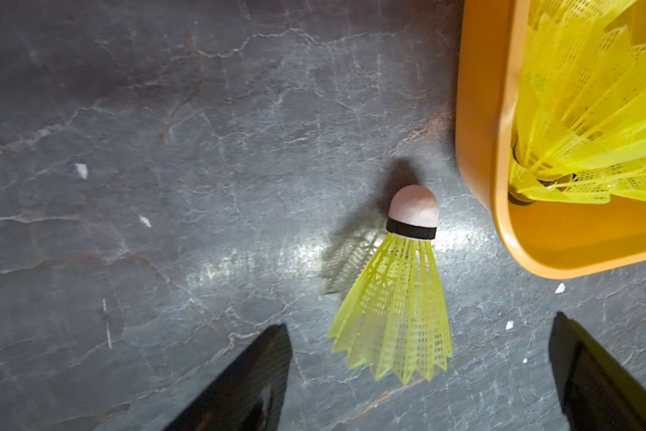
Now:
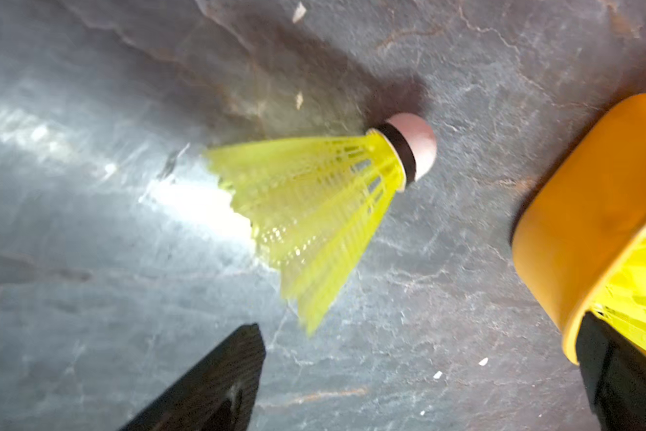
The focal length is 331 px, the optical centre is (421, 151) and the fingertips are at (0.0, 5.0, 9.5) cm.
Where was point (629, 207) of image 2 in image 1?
[492, 90]
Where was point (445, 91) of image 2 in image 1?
[259, 120]
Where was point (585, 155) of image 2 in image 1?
[466, 52]
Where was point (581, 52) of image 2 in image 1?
out of view
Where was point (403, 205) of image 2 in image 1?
[316, 226]
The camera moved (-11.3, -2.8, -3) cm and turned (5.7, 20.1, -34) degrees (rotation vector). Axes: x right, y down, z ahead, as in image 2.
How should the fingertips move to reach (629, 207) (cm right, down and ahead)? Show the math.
Match in image 1: (492, 90)
Lens distortion: small
With the camera's turn undone = (492, 90) rotated by (-5.7, -20.1, 34) degrees = (393, 138)
Parallax in x = 393 - 629 = -236 px
Pixels from centre = 393 - 421 = -28 px
Depth = (focal length * move right - pixels from centre * move ahead) / parallax = (331 * (-11.3) - (-28) * (-3)) / (-236) = (-3740.3 - 84) / (-236) = -3824.3 / (-236) = 16.2 cm
Right of the camera = (x - centre x) * depth / focal length = (629 - 421) * 16.2 / 331 = 10.2 cm
Down from the camera = (y - centre y) * depth / focal length = (207 - 151) * 16.2 / 331 = 2.7 cm
From the fingertips = (right, down, depth) - fingertips = (10.2, 2.7, 16.2) - (0.0, 5.0, 9.5) = (10.2, -2.3, 6.7) cm
Between the fingers? no
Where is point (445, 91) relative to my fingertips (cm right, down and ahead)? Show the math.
Match in image 1: (259, 120)
Lens distortion: small
With the camera's turn undone = (259, 120) rotated by (-5.7, -20.1, 34) degrees = (143, 3)
Parallax in x = 143 - 445 = -302 px
Pixels from centre = 143 - 421 = -278 px
Depth = (focal length * move right - pixels from centre * move ahead) / parallax = (331 * (-11.3) - (-278) * (-3)) / (-302) = (-3740.3 - 834) / (-302) = -4574.3 / (-302) = 15.1 cm
Right of the camera: about 1.1 cm
Down from the camera: about -2.5 cm
From the fingertips = (right, down, depth) - fingertips = (1.1, -2.5, 15.1) - (0.0, 5.0, 9.5) = (1.1, -7.5, 5.6) cm
Between the fingers? no
